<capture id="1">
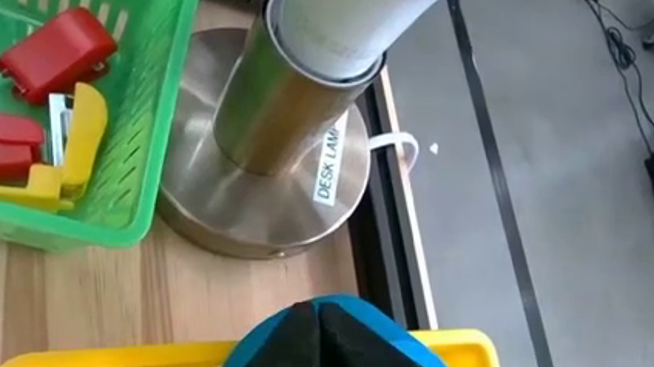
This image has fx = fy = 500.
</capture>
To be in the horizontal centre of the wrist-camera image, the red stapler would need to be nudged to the right.
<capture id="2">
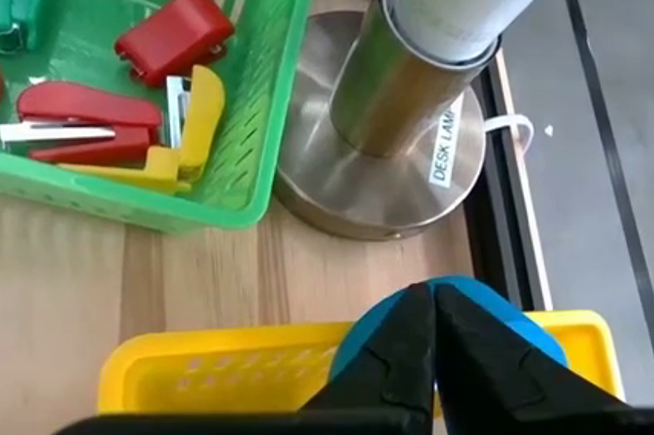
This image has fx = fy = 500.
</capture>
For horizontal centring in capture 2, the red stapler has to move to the right.
